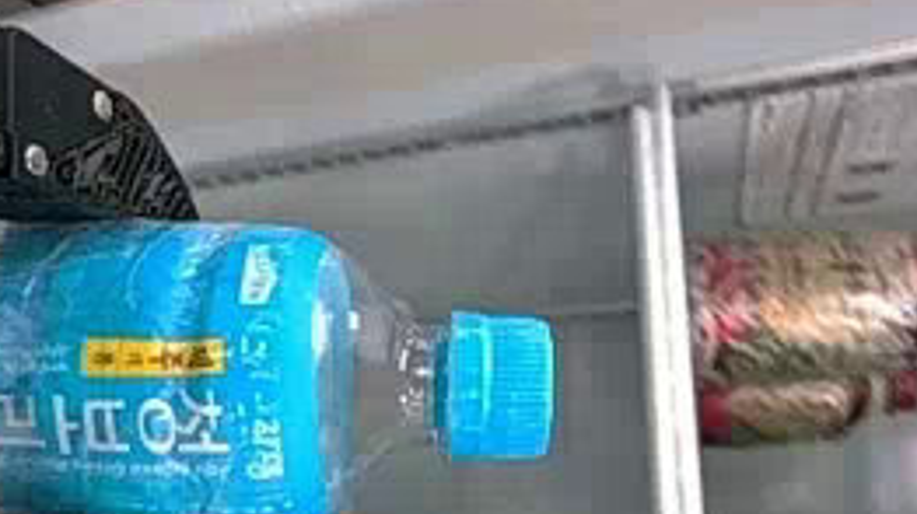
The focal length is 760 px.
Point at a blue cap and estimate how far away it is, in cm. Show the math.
Location: (502, 351)
Edges: (500, 319), (500, 456)
Span in the image = 456 - 319 = 137 px
Physical span ≈ 2.9 cm
Depth = focal length · physical span / span in the image = 760 · 2.9 / 137 = 16.1 cm
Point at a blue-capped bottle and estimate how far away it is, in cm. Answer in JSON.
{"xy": [162, 375], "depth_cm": 13.5}
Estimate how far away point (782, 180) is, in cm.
40.1
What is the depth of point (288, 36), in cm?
29.7
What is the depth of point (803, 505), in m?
0.563
